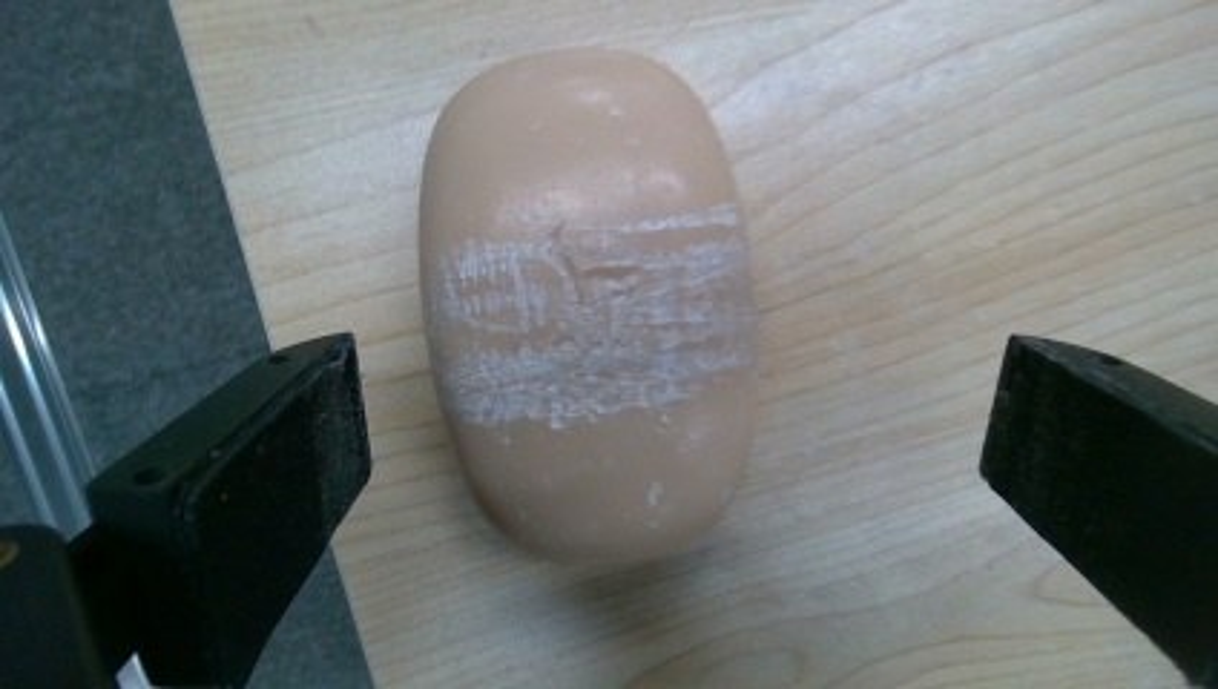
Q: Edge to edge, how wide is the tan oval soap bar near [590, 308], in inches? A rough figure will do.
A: 2 in
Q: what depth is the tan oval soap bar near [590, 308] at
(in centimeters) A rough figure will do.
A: 10 cm
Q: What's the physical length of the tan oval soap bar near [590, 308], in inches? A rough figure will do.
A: 3 in
